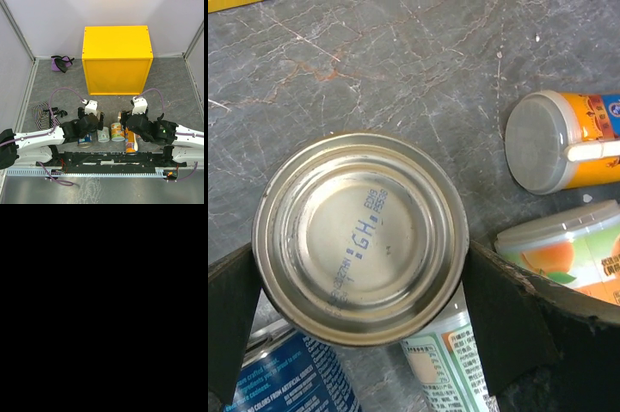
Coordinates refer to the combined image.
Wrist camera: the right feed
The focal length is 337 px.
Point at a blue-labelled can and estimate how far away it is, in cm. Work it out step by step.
Pixel: (360, 236)
Endpoints: (335, 135), (387, 343)
Apparent span = sqrt((387 - 335)**2 + (343 - 135)**2) = 214 px
Actual span ~ 8.1 cm
Distance from the camera = focal length * actual span / apparent span = 337 * 8.1 / 214 = 12.8 cm
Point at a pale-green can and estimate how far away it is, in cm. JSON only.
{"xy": [446, 371], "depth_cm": 17.1}
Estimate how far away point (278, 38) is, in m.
0.253
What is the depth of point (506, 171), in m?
0.251
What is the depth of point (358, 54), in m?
0.256
